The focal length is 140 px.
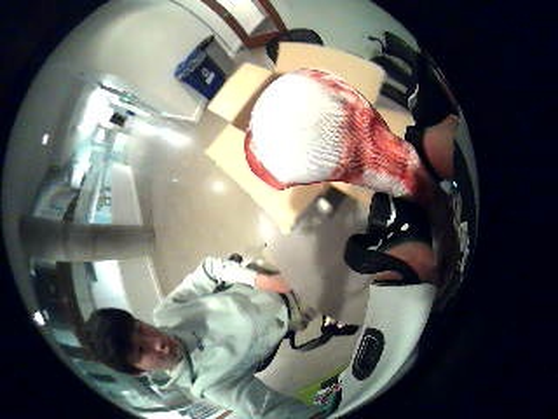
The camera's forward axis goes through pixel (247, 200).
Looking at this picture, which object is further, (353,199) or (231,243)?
(231,243)

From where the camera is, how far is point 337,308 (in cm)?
27.6

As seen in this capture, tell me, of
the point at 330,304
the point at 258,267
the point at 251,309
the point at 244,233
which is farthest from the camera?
the point at 244,233

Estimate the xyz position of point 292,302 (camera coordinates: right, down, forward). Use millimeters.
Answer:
(212, 490, 527)

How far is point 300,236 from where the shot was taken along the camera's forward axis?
36.0 centimetres

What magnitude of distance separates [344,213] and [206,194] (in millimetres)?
1626

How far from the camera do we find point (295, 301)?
0.53 m

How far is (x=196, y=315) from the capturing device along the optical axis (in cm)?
37.5

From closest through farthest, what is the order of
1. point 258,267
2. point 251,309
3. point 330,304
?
point 330,304 < point 251,309 < point 258,267

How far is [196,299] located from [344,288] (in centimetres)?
53.4

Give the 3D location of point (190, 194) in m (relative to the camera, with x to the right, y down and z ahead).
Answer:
(-0.830, -0.085, 1.895)

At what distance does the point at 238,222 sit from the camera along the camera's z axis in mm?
1441

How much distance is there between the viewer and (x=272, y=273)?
1.935 ft

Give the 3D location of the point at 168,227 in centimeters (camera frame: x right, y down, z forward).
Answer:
(-140.4, 48.7, 215.6)

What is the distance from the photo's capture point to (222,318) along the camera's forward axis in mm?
384

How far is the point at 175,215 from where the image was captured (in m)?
2.07

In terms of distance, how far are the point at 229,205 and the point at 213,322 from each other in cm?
122.1

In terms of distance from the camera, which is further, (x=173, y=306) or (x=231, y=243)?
(x=231, y=243)

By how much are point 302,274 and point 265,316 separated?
0.936 ft

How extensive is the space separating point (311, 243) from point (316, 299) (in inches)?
6.95

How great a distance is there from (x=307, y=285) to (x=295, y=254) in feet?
0.34

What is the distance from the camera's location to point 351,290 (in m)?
0.27

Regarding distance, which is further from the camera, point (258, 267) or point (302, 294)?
point (258, 267)
